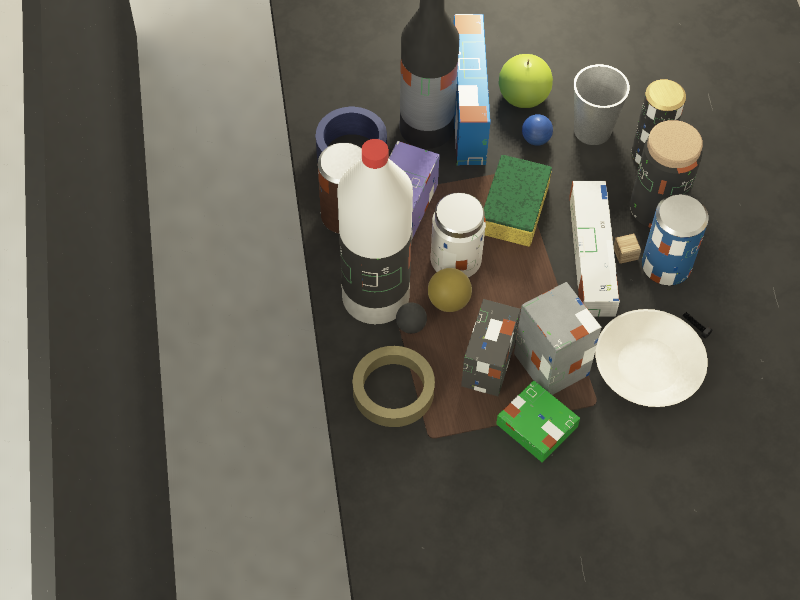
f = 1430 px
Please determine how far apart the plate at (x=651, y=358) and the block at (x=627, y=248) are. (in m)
The vector from the plate at (x=651, y=358) to the block at (x=627, y=248) has a length of 0.16 meters.
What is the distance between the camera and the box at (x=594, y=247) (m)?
From the look of it, the box at (x=594, y=247) is 1.87 meters from the camera.
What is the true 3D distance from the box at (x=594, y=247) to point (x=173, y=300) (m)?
The segment joining the box at (x=594, y=247) and point (x=173, y=300) has a length of 0.98 meters.
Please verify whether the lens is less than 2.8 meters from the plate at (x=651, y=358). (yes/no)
yes
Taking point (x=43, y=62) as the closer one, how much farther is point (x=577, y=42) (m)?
The range offset of point (x=577, y=42) beyond point (x=43, y=62) is 0.58 meters.
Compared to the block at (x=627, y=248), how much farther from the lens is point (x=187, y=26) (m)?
Relative to the camera, point (x=187, y=26) is deeper than the block at (x=627, y=248) by 1.05 meters.
